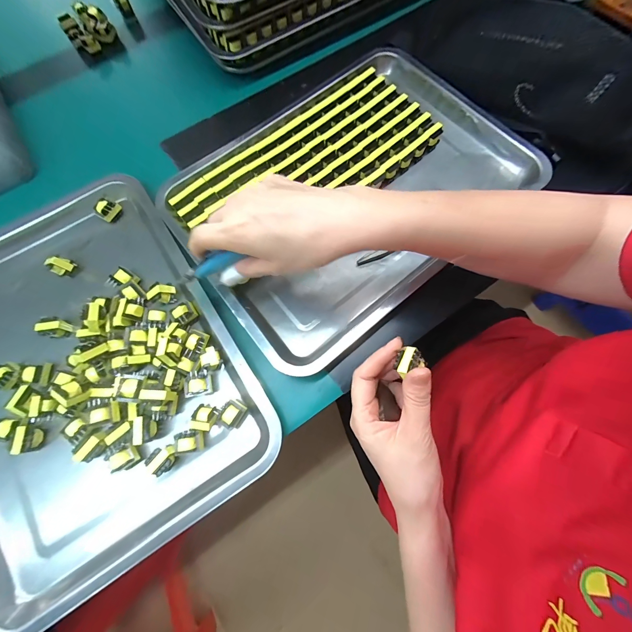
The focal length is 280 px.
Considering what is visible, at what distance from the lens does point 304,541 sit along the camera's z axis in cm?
126.1

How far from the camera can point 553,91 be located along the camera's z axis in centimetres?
33.4

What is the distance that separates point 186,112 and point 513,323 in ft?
2.15

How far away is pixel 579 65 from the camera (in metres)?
0.31

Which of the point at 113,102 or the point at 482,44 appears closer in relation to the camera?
the point at 482,44

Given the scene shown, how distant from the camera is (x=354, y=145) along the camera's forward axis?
1.185 ft

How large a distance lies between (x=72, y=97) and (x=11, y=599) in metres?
0.62

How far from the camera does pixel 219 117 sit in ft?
1.34

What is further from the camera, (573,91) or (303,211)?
(573,91)

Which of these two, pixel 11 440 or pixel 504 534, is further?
pixel 11 440

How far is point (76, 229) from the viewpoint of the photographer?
1.169ft

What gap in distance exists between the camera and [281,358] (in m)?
0.28

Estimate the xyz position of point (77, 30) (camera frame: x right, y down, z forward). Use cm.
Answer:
(-35.1, -42.0, 41.8)

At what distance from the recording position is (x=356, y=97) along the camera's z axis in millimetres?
380

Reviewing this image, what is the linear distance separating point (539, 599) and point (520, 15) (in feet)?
1.82

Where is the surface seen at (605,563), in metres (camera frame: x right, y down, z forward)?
(0.158, 0.135, 0.155)

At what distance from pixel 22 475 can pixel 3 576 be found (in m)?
0.08

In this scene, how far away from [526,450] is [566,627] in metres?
0.10

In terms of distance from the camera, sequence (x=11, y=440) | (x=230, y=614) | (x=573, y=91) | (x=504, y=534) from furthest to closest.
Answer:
1. (x=230, y=614)
2. (x=573, y=91)
3. (x=11, y=440)
4. (x=504, y=534)

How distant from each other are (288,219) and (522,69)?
0.38 metres

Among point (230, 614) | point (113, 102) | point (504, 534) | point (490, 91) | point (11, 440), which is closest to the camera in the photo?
point (504, 534)

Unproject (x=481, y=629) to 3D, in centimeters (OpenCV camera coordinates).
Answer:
(10.9, 20.6, 18.6)

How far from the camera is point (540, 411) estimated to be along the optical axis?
22.7 cm
